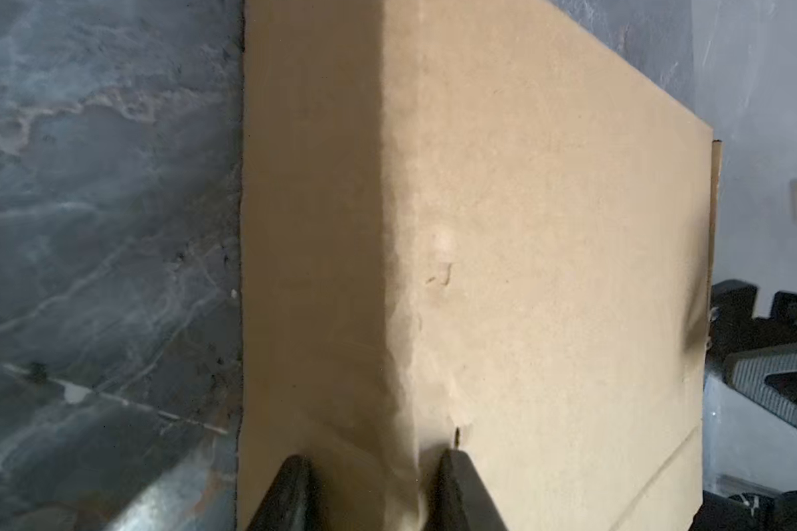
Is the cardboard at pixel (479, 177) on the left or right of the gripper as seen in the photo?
right
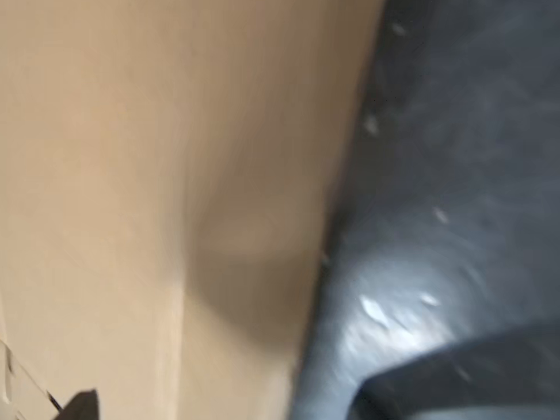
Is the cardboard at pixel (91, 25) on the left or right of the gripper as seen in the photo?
left
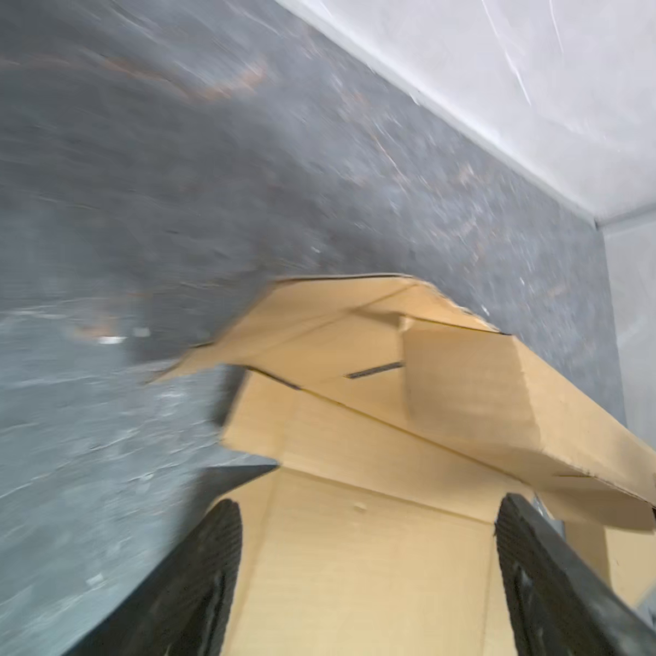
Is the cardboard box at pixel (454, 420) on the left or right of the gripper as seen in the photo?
right
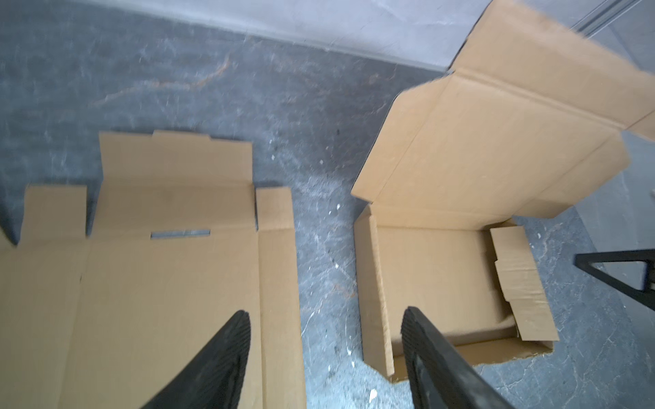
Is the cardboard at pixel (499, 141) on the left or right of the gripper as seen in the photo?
right
